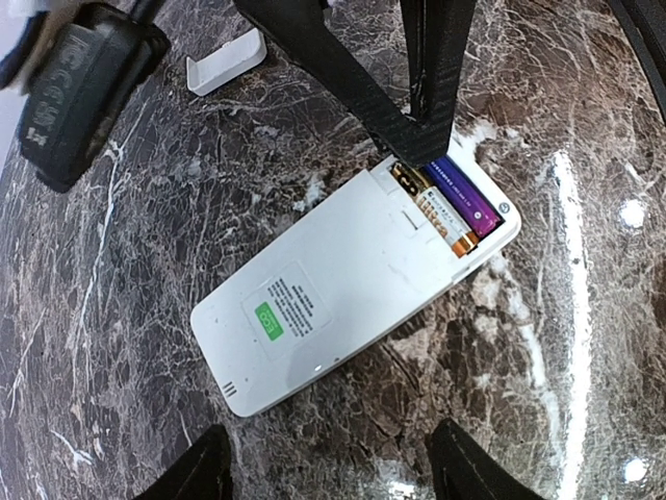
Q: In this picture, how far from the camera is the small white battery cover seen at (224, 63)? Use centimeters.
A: I'd say 20cm.
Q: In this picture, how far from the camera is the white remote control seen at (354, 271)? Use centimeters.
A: I'd say 13cm.
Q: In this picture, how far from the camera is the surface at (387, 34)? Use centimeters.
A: I'd say 16cm.
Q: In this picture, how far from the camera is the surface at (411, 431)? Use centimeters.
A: I'd say 12cm.
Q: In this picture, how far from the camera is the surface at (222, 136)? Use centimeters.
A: I'd say 19cm.
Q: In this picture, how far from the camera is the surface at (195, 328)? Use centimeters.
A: I'd say 15cm.
